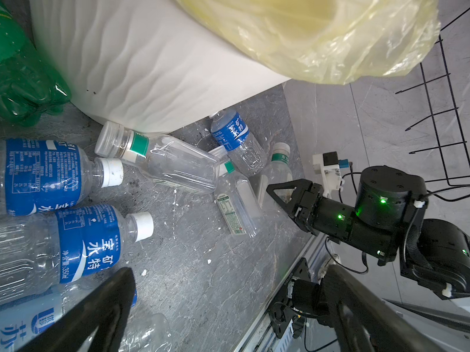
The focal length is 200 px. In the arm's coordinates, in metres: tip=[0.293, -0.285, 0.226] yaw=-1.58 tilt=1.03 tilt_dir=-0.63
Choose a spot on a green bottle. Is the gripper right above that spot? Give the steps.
Green bottle: at (22, 88)
Going straight down, the gripper lands at: (121, 256)
Gap right in the image ≈ -0.100 m
Gap up in the image ≈ 0.132 m
Image right, in the arm's axes = (cos(yaw), sin(yaw)) = (cos(-1.58), sin(-1.58)) = (-0.009, -1.000)
Image up, in the arm's axes = (-sin(yaw), cos(yaw)) = (1.000, -0.009)
Move = gap right · image right + gap up · image up = -0.100 · (-0.009, -1.000) + 0.132 · (1.000, -0.009) = (0.133, 0.099) m
Target = tip + move = (0.293, -0.285) + (0.133, 0.099) = (0.426, -0.186) m
Distance to move = √(0.133² + 0.099²) = 0.166 m
Lined up (within 0.02 m)? 0.166 ≥ 0.02, so no
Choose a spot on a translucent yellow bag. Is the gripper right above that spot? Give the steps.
Translucent yellow bag: at (331, 42)
Going straight down, the gripper lands at: (121, 256)
Gap right in the image ≈ 0.001 m
Gap up in the image ≈ 0.090 m
Image right, in the arm's axes = (cos(yaw), sin(yaw)) = (cos(-1.58), sin(-1.58)) = (-0.009, -1.000)
Image up, in the arm's axes = (-sin(yaw), cos(yaw)) = (1.000, -0.009)
Move = gap right · image right + gap up · image up = 0.001 · (-0.009, -1.000) + 0.090 · (1.000, -0.009) = (0.090, -0.002) m
Target = tip + move = (0.293, -0.285) + (0.090, -0.002) = (0.383, -0.287) m
Distance to move = √(0.090² + (-0.002)²) = 0.090 m
Lined up (within 0.02 m)? 0.090 ≥ 0.02, so no
